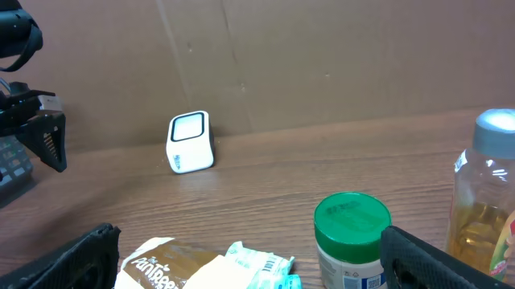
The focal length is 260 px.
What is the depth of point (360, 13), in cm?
49.7
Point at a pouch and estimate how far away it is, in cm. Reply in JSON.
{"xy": [173, 269], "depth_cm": 23.9}
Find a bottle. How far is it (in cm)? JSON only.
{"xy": [487, 200], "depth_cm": 18.5}
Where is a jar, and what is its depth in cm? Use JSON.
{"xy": [351, 240], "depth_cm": 20.2}
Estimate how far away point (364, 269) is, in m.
0.206
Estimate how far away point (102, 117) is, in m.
0.731
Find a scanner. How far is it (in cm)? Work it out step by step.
Pixel: (191, 142)
Edges: (165, 146), (212, 137)
Size in pixels = sqrt((212 - 165)**2 + (146 - 137)**2) = 48 px
Real size ~ 9.4 cm
Distance = focal length * real size / size in pixels = 260 * 9.4 / 48 = 50.9 cm
